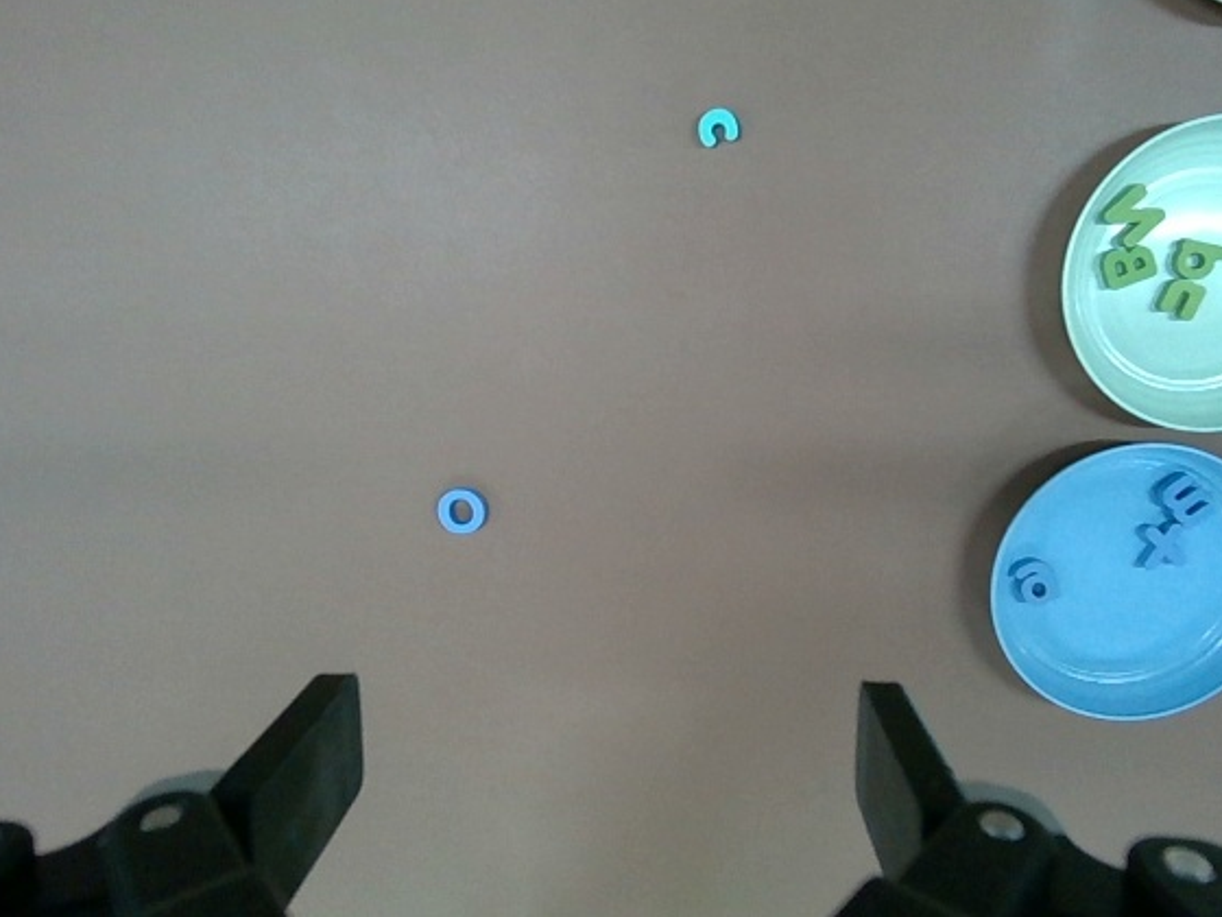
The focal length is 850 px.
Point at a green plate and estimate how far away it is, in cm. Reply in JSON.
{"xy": [1212, 249], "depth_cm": 53.9}
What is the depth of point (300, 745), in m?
0.128
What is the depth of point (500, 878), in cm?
64.5
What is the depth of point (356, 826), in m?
0.640
